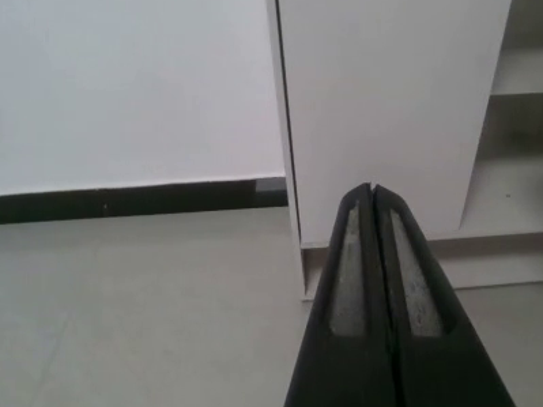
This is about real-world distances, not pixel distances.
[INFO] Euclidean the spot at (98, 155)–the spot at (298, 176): 40.0 centimeters.
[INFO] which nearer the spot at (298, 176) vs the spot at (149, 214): The spot at (298, 176).
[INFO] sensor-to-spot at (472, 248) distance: 66.7 centimeters.
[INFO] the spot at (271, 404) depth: 55.0 centimeters.
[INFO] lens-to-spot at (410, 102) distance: 44.1 centimeters.
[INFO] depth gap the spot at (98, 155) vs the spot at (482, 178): 13.4 centimeters.
